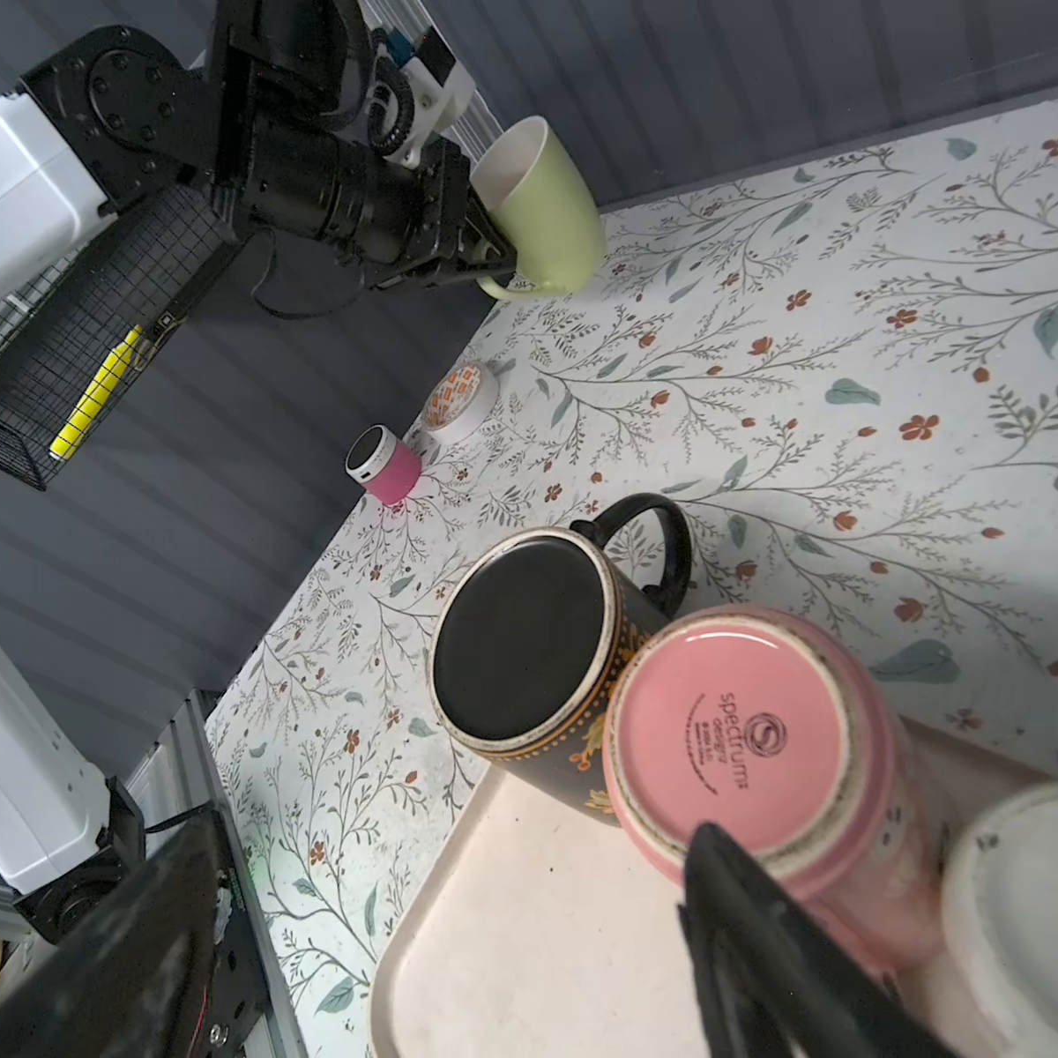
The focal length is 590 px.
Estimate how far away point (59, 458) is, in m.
0.499
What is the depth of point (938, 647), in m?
0.257
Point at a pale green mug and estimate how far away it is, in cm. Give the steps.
Position in the image: (545, 206)
Opposite edges: (486, 210), (594, 202)
Span in the image = √((594 − 486)² + (210 − 202)²) = 108 px
Real span ≈ 8.3 cm
Distance = focal length × real span / span in the image = 590 × 8.3 / 108 = 45.3 cm
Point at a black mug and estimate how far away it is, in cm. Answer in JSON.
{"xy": [518, 642], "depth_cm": 26.3}
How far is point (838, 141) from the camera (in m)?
0.508
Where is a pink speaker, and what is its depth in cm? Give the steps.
Position in the image: (384, 466)
Opposite edges: (355, 440), (410, 491)
Span in the image = √((410 − 355)² + (491 − 440)²) = 75 px
Real span ≈ 8.0 cm
Distance = focal length × real span / span in the image = 590 × 8.0 / 75 = 62.9 cm
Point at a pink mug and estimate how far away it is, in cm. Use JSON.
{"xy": [728, 733], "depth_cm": 18.4}
